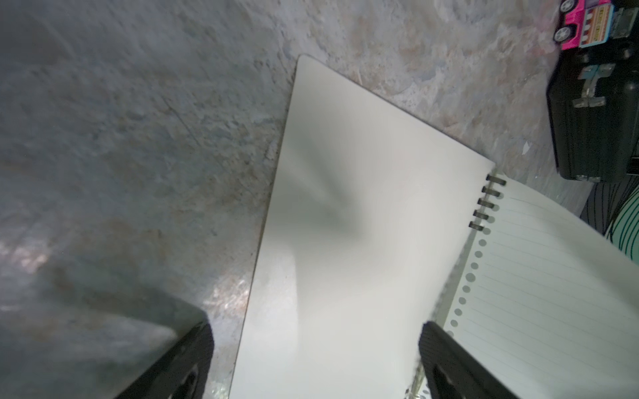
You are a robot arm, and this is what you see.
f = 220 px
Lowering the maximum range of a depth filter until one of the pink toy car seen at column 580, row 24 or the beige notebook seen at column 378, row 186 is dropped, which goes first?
the pink toy car
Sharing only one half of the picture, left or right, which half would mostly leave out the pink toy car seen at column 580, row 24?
left
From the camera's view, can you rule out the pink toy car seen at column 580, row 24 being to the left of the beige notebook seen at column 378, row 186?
yes
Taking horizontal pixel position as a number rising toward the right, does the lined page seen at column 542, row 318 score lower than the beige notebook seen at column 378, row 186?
no
